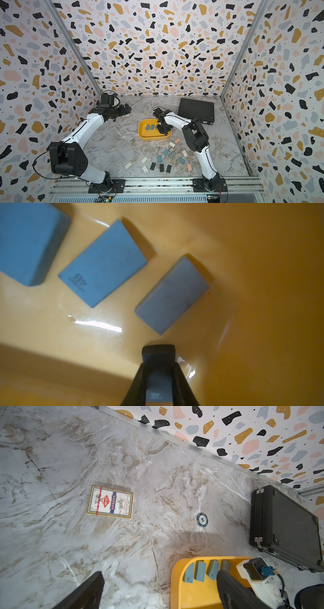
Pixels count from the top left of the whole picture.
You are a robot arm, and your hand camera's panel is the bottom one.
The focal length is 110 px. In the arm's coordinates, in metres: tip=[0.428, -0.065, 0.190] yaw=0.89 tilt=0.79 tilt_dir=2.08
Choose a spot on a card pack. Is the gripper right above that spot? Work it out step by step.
Card pack: pixel (111, 502)
Going straight down, the gripper lands at: (132, 555)
Error right in the image: about -0.054 m
Error up in the image: about 0.105 m
Image right, in the arm's axes = (cos(yaw), sin(yaw)) = (cos(0.89), sin(0.89)) = (0.629, 0.777)
Image up, in the arm's axes = (-sin(yaw), cos(yaw)) = (-0.777, 0.629)
Move = error right * image right + error up * image up = -0.054 * (0.629, 0.777) + 0.105 * (-0.777, 0.629) = (-0.116, 0.024) m
Target = tip + move = (0.428, -0.065) + (-0.116, 0.024) = (0.312, -0.041) m
Distance to move = sqrt((-0.116)^2 + 0.024^2) = 0.118 m
Lined up (within 0.02 m)? 0.118 >= 0.02, so no
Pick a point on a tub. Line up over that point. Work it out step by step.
Tub: pixel (176, 581)
Going straight down, the gripper lands at: (132, 555)
Error right in the image: about 0.087 m
Error up in the image: about -0.047 m
Image right, in the arm's axes = (cos(yaw), sin(yaw)) = (cos(0.89), sin(0.89)) = (0.629, 0.777)
Image up, in the arm's axes = (-sin(yaw), cos(yaw)) = (-0.777, 0.629)
Move = error right * image right + error up * image up = 0.087 * (0.629, 0.777) + (-0.047) * (-0.777, 0.629) = (0.091, 0.038) m
Target = tip + move = (0.428, -0.065) + (0.091, 0.038) = (0.519, -0.027) m
Distance to move = sqrt(0.091^2 + 0.038^2) = 0.099 m
Lined up before moving (within 0.02 m)? 0.099 >= 0.02, so no
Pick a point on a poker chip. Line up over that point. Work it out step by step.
Poker chip: pixel (202, 519)
Going straight down, the gripper lands at: (132, 555)
Error right in the image: about 0.196 m
Error up in the image: about 0.085 m
Image right, in the arm's axes = (cos(yaw), sin(yaw)) = (cos(0.89), sin(0.89)) = (0.629, 0.777)
Image up, in the arm's axes = (-sin(yaw), cos(yaw)) = (-0.777, 0.629)
Move = error right * image right + error up * image up = 0.196 * (0.629, 0.777) + 0.085 * (-0.777, 0.629) = (0.057, 0.206) m
Target = tip + move = (0.428, -0.065) + (0.057, 0.206) = (0.485, 0.141) m
Distance to move = sqrt(0.057^2 + 0.206^2) = 0.214 m
Lined up before moving (within 0.02 m)? 0.214 >= 0.02, so no
